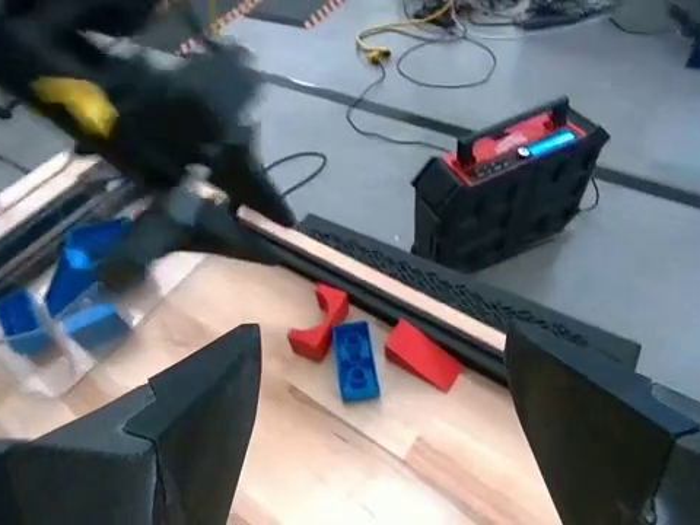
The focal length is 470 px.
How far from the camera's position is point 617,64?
2138 millimetres

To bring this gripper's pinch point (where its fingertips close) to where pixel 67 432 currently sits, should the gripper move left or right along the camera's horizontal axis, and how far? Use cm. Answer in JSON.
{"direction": "left", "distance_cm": 4.4}

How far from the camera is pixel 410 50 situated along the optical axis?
2.371 m

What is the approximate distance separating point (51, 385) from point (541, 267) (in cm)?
138.3

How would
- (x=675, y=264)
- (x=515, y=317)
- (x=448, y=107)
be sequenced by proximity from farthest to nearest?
(x=448, y=107), (x=675, y=264), (x=515, y=317)

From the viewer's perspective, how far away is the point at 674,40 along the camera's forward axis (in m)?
2.212

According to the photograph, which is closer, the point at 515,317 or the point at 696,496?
the point at 696,496

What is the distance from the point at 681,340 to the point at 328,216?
1129 millimetres

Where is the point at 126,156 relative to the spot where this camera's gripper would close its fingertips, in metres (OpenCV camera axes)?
(-0.138, -0.080, 0.159)

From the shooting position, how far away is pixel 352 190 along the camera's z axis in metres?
1.780

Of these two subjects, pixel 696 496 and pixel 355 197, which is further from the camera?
pixel 355 197

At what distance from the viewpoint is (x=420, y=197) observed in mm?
1271

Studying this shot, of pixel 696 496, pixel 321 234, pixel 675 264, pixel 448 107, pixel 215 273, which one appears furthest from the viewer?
pixel 448 107

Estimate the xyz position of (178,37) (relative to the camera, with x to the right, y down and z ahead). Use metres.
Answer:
(-0.962, -1.263, 2.601)

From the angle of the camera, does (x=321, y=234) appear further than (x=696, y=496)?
Yes

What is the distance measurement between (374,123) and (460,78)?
0.500 m

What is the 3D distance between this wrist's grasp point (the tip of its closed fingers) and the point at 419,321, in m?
0.310

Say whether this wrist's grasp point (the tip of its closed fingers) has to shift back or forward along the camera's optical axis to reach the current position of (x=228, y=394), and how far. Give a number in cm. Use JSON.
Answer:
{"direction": "back", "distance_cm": 2.8}

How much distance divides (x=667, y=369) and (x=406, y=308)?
1.168m

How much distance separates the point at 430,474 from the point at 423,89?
6.716 ft

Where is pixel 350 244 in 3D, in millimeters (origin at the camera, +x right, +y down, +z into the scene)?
(1, -33, 858)

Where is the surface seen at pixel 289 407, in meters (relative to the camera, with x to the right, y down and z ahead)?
(-0.051, 0.122, 0.393)

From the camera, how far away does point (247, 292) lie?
1.544 feet

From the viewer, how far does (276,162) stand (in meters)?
1.919

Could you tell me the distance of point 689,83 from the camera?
2.003 metres

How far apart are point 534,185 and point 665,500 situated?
1.336m

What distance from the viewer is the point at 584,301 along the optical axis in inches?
55.09
